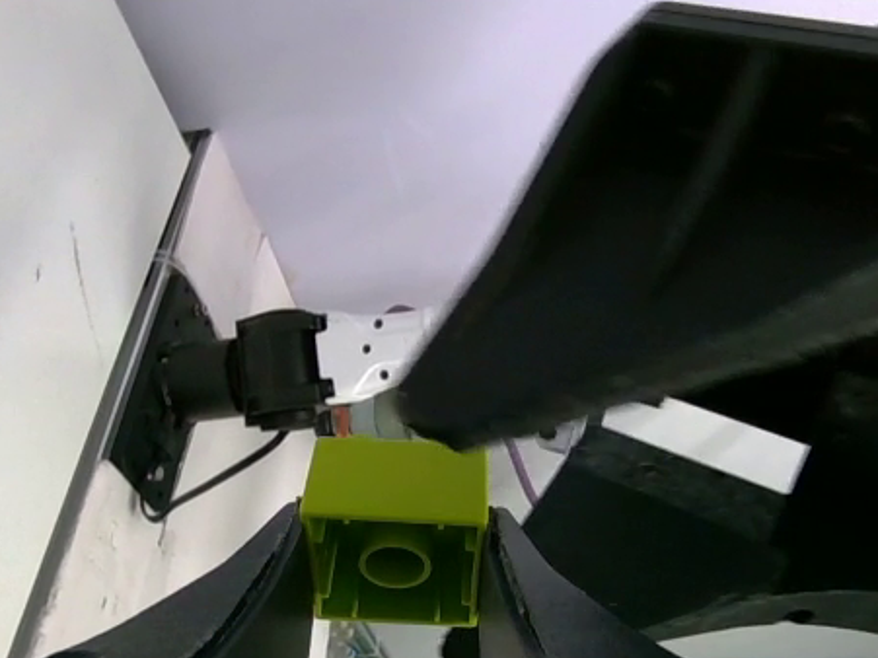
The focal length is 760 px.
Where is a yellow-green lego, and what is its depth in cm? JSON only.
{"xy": [394, 511], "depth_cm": 12.8}
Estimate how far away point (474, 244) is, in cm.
86.1
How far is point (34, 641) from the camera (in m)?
0.428
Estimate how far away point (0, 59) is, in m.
0.453
